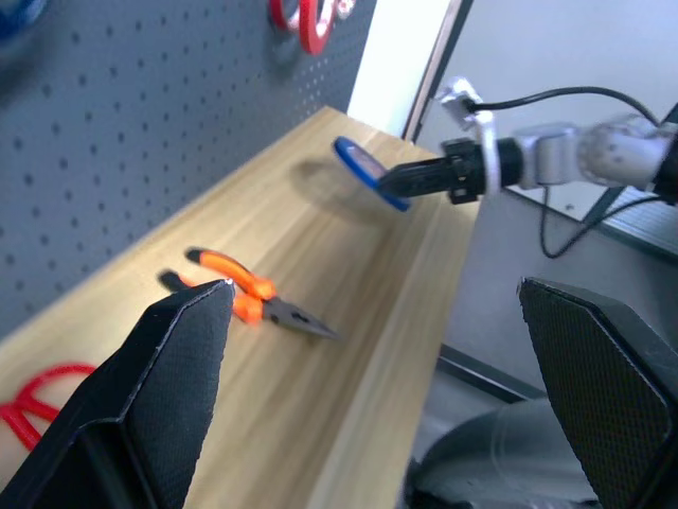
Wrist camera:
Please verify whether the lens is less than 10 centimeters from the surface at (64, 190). No.
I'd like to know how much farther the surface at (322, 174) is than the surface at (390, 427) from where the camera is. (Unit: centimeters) 21.6 centimeters.
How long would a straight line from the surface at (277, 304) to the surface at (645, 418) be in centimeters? 31.2 centimeters.
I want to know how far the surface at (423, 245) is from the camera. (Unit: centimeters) 48.2 centimeters.
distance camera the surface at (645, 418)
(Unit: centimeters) 6.2 centimeters.
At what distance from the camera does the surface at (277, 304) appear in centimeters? 35.7 centimeters.
